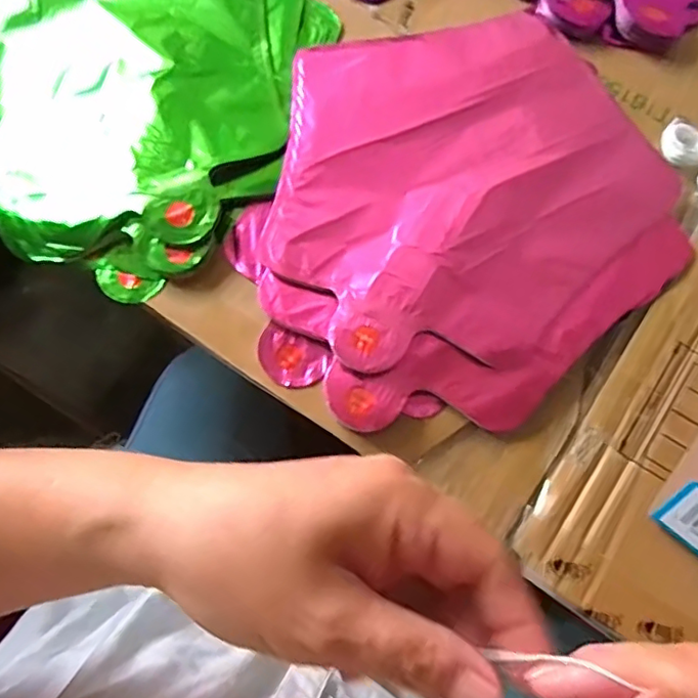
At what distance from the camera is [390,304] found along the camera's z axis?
334 mm

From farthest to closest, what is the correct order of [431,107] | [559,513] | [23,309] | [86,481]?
[23,309] > [431,107] > [559,513] > [86,481]

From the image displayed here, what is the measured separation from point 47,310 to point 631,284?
0.934 metres

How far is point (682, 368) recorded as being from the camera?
0.338m

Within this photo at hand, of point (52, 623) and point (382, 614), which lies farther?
point (52, 623)

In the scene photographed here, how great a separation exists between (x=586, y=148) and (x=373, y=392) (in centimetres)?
20.0

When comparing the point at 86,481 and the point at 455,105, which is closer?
the point at 86,481

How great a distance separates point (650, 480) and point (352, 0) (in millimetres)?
362

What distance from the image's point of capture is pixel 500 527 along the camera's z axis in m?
0.319

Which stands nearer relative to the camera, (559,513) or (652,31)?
(559,513)

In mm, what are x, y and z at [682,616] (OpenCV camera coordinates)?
(166, 134, 300)

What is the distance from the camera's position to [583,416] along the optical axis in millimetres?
333

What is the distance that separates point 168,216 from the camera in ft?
1.152

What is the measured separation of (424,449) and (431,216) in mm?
135

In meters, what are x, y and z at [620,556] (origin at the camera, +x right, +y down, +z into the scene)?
(0.140, 0.107, 0.310)

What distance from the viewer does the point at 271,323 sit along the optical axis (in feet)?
1.133

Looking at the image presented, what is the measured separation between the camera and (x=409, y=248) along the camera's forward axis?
0.348 meters

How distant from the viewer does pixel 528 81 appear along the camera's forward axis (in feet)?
1.272

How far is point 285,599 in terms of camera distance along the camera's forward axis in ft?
0.550

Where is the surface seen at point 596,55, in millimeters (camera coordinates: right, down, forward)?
(163, -193, 409)

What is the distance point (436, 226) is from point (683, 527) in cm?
20.4

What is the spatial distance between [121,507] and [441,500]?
9.9cm

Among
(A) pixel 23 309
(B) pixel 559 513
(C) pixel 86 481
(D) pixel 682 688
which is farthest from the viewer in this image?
(A) pixel 23 309
